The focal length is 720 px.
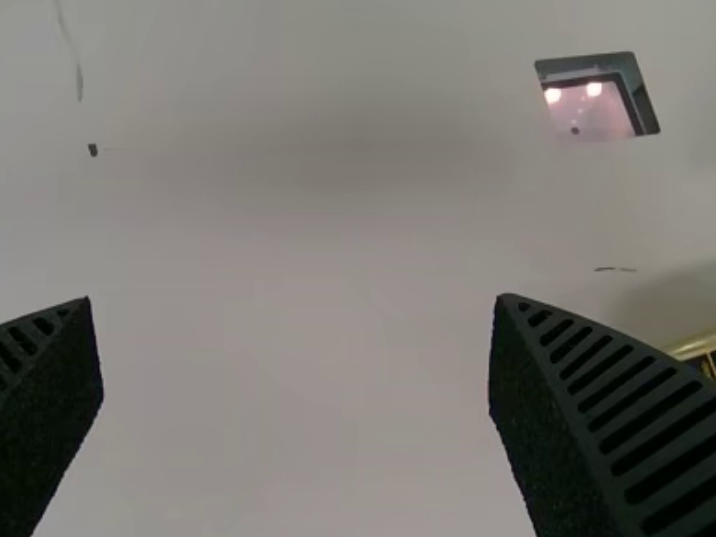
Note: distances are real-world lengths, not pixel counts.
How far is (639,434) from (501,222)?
273 mm

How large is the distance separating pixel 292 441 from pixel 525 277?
0.137 metres

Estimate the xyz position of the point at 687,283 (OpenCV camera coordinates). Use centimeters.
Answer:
(16.6, 0.8, 36.6)

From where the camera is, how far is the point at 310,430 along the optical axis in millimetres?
307

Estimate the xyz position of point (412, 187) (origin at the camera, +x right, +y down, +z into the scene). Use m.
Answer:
(0.026, -0.039, 0.354)

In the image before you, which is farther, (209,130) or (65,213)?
(209,130)

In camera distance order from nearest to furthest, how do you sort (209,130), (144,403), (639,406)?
1. (639,406)
2. (144,403)
3. (209,130)

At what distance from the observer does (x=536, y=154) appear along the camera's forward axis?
37.4 cm

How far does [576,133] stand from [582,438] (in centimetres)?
31.8

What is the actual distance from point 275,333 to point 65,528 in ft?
0.383

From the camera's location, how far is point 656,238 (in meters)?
0.371

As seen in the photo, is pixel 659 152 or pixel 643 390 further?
pixel 659 152

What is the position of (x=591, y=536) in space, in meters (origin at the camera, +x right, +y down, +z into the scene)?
(0.028, 0.032, 0.085)

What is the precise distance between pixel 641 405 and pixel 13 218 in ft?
0.953

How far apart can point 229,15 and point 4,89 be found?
11.3 centimetres

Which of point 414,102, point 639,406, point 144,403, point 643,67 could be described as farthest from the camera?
point 643,67

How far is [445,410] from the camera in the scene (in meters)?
0.321

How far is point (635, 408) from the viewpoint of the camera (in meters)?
0.094

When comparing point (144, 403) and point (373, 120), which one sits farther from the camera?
point (373, 120)

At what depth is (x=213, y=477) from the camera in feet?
0.963

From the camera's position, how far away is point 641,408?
93 millimetres

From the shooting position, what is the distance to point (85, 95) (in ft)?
1.107

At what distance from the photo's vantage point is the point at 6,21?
342 mm
